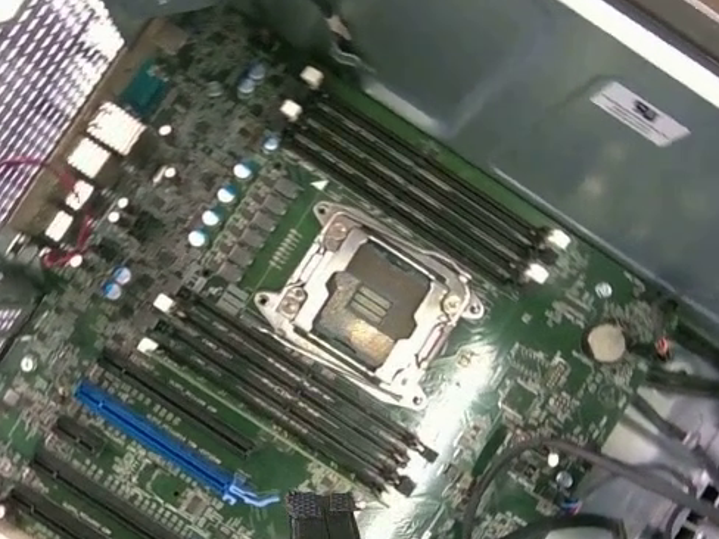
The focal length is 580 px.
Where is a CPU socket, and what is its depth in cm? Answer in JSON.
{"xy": [372, 305], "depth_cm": 29.9}
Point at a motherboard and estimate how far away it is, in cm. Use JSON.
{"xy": [305, 302], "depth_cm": 29.3}
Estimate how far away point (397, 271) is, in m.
0.299
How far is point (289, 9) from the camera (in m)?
0.269
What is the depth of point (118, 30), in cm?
25.3
